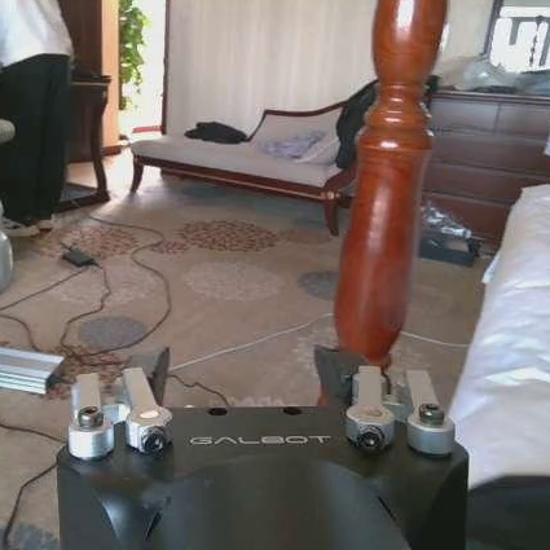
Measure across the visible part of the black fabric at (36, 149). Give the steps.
Physical span ≈ 83.7 cm
Edges: (36, 56), (36, 219)
Apparent span = 219 - 56 = 163 px
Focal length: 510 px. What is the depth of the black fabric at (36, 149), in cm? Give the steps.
Distance from the camera = focal length × physical span / apparent span = 510 × 83.7 / 163 = 261.9 cm
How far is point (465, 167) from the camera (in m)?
2.871
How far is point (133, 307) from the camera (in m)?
1.973
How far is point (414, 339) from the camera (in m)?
1.878
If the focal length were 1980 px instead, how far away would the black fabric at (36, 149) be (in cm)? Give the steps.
Distance from the camera = focal length × physical span / apparent span = 1980 × 83.7 / 163 = 1016.7 cm
